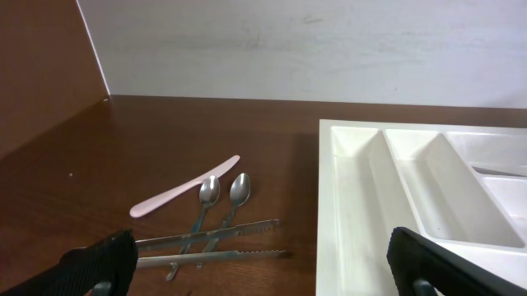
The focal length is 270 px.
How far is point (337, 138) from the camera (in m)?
0.41
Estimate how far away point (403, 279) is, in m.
0.09
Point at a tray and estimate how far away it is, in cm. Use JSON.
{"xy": [401, 180], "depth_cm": 30.2}
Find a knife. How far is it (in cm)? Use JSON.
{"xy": [143, 208], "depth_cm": 34.5}
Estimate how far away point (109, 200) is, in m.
0.36
